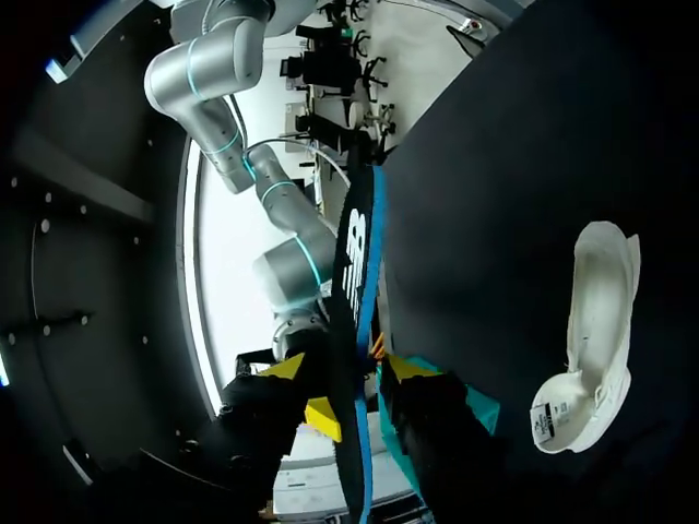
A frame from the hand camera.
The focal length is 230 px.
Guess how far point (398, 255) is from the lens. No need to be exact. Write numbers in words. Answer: seventy-five centimetres
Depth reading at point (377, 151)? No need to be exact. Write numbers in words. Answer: two hundred twenty-six centimetres
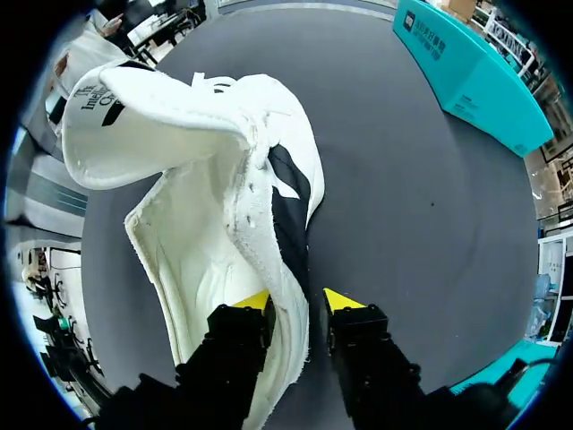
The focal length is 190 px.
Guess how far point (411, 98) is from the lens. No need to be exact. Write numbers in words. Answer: nineteen centimetres
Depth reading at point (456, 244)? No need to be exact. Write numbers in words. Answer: sixteen centimetres
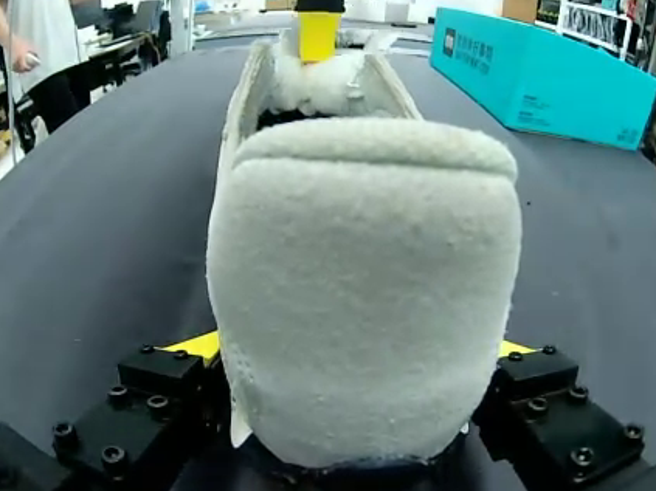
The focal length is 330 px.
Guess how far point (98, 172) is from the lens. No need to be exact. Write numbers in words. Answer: twenty-six centimetres
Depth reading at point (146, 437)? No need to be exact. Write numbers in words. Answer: five centimetres
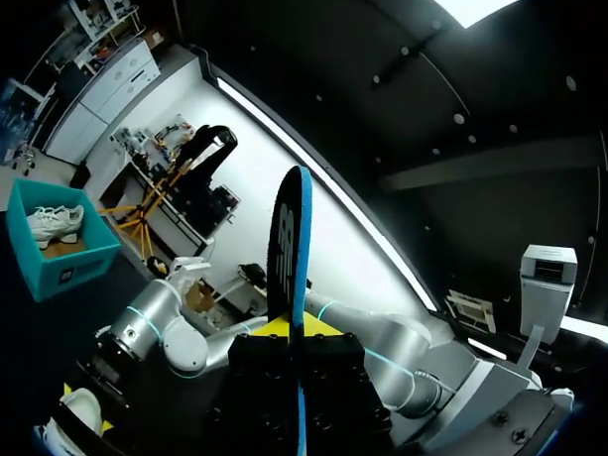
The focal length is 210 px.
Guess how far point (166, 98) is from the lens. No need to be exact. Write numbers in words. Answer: two hundred thirty-eight centimetres
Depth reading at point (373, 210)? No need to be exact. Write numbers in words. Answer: three hundred nineteen centimetres
